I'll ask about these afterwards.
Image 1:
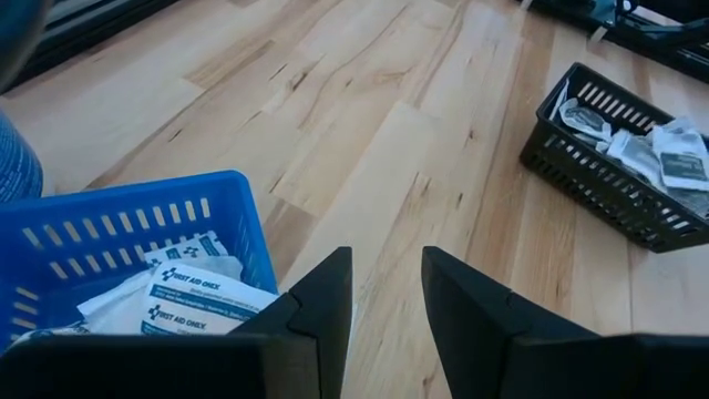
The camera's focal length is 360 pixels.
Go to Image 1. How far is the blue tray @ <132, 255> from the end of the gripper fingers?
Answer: 15.0 centimetres
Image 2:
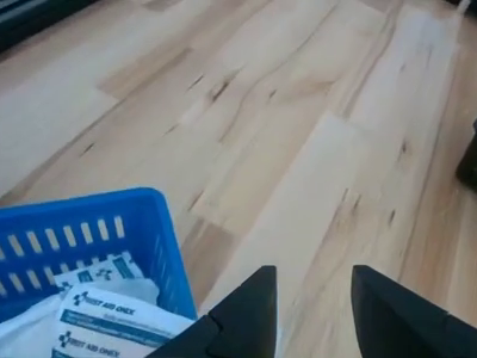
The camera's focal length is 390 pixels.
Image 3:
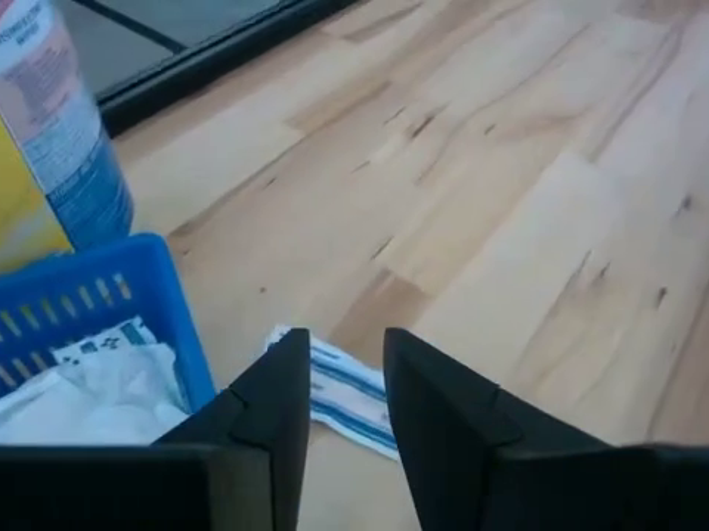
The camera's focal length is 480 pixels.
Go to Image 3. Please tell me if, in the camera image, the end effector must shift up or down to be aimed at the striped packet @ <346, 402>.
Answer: Down
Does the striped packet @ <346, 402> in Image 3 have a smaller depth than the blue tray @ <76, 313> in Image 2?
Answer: Nope
